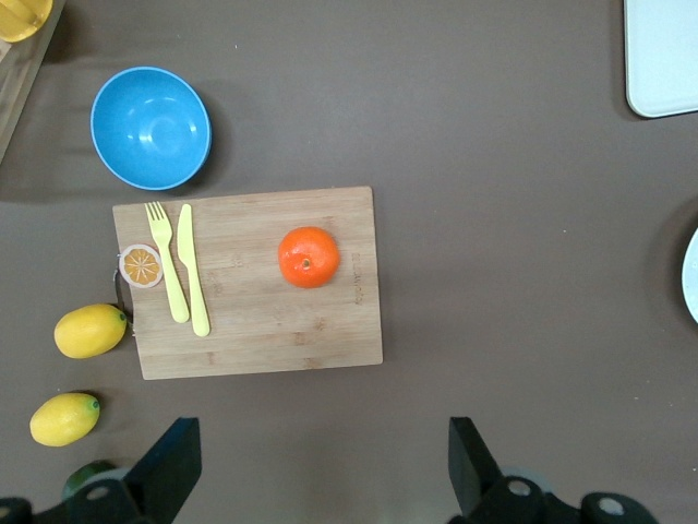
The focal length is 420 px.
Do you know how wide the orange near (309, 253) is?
7.2 centimeters

